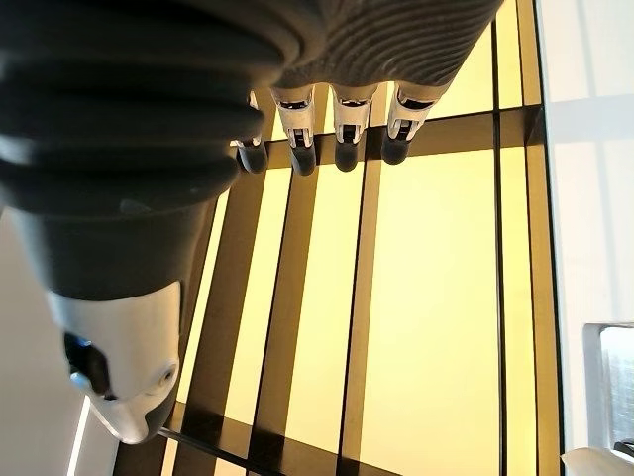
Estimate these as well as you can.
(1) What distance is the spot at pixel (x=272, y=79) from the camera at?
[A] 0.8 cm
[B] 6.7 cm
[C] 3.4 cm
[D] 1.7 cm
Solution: B
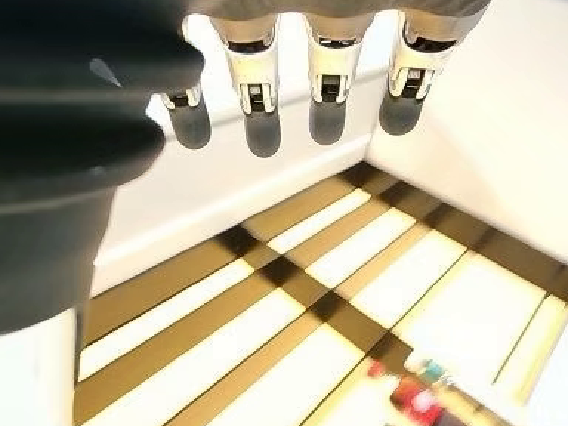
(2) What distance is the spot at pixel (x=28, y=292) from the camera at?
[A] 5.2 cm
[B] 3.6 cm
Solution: A
